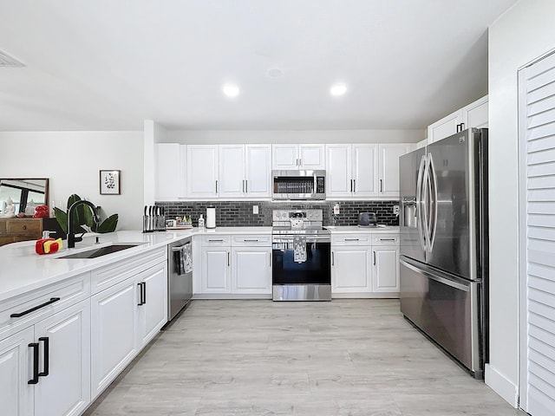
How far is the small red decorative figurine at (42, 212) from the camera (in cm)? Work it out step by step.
Edge pixels: (34, 213), (49, 213)
Real span ≈ 24.8 cm
Apparent span = 49 − 34 = 15 px
Focal length ≈ 330 px
Distance from the camera = focal length × real span / apparent span = 330 × 24.8 / 15 = 545.6 cm
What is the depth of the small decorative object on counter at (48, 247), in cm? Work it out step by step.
Edge pixels: (35, 247), (62, 245)
Real span ≈ 18.2 cm
Apparent span = √((62 − 35)² + (247 − 245)²) = 27 px
Distance from the camera = focal length × real span / apparent span = 330 × 18.2 / 27 = 222.4 cm
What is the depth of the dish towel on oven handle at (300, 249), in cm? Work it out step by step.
Edge pixels: (299, 235), (300, 263)
Real span ≈ 36.6 cm
Apparent span = √((300 − 299)² + (263 − 235)²) = 28 px
Distance from the camera = focal length × real span / apparent span = 330 × 36.6 / 28 = 431.4 cm
